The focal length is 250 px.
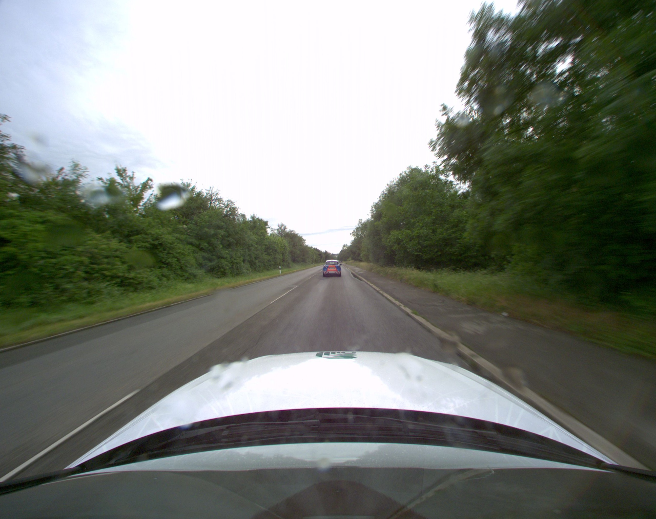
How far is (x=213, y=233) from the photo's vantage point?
957 inches

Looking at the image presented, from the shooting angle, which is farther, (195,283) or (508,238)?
(195,283)

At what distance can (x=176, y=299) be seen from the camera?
10.5m

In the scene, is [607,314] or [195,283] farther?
[195,283]

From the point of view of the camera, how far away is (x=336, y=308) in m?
7.60

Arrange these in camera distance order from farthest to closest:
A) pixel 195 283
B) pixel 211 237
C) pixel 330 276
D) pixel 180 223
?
pixel 180 223 > pixel 211 237 > pixel 330 276 > pixel 195 283

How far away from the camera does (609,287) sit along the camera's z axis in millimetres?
4408

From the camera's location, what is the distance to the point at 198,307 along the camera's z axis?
9.22m

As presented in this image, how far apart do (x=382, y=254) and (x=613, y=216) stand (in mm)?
24311

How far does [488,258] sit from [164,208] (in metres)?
28.1

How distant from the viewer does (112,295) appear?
10.6 meters

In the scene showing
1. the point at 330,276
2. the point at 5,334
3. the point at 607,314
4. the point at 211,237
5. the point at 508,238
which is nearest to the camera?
the point at 607,314

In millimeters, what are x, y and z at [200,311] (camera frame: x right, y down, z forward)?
(-4349, 1740, 8095)

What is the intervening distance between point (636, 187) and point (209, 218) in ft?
83.3

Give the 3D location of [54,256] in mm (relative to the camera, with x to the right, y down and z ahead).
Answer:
(-11043, -79, 9738)

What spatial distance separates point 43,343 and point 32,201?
44.1ft

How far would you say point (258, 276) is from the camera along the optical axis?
2535 cm

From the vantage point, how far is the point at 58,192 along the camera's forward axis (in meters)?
14.2

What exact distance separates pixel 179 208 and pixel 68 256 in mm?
19197

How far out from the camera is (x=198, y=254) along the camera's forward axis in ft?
72.9

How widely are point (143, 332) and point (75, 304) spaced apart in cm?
618

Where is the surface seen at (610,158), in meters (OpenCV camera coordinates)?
(3.66, -1.29, 3.23)

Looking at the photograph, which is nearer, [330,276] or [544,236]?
[544,236]
